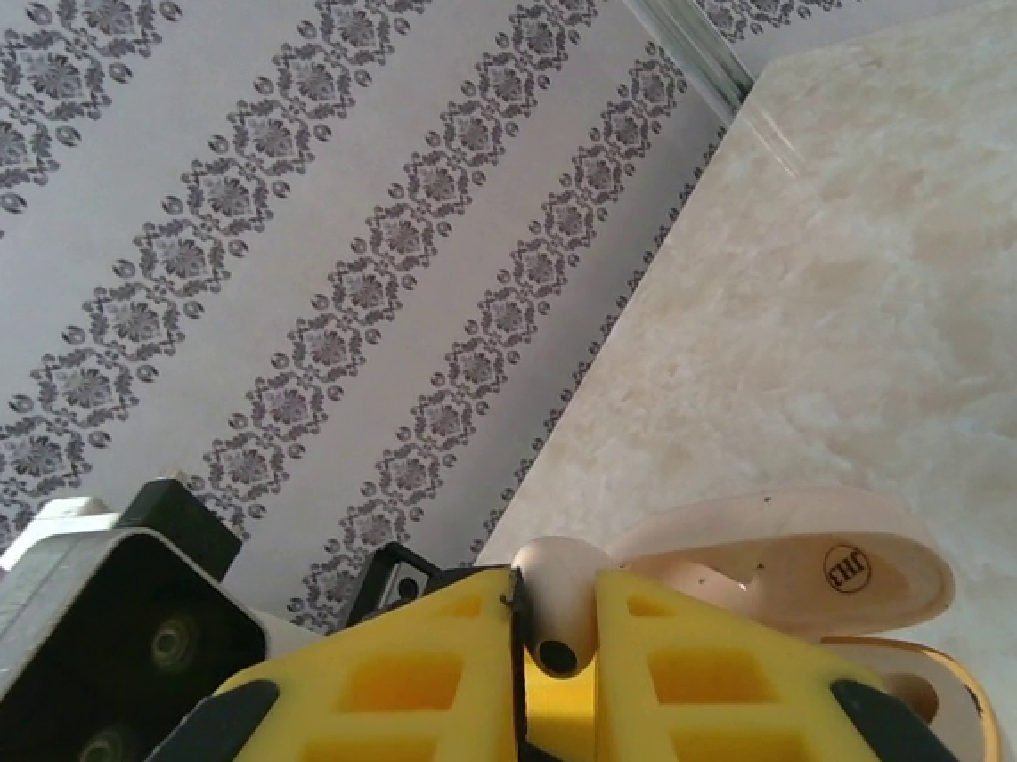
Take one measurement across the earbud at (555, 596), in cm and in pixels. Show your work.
Physical span ~ 1.7 cm
Edge pixels: (539, 668), (569, 538)
Span in the image = sqrt((569 - 539)**2 + (668 - 538)**2) = 133 px
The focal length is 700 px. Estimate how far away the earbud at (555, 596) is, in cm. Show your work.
Distance = focal length * physical span / span in the image = 700 * 1.7 / 133 = 8.9 cm
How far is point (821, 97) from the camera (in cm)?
64.7
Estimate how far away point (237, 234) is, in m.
0.566
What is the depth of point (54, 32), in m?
0.488
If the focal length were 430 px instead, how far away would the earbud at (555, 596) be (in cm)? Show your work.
Distance = focal length * physical span / span in the image = 430 * 1.7 / 133 = 5.5 cm
